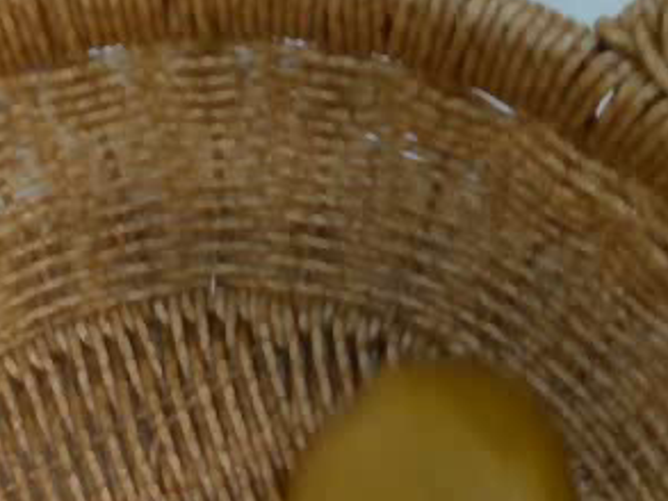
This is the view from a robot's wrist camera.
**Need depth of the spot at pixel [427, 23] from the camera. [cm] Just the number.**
24.7

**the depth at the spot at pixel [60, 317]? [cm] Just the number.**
29.0

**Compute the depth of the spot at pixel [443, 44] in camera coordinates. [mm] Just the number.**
249

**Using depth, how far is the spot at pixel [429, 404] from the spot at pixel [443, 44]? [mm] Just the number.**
66

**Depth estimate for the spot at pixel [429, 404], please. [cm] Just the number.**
25.7

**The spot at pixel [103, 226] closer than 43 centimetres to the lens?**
Yes

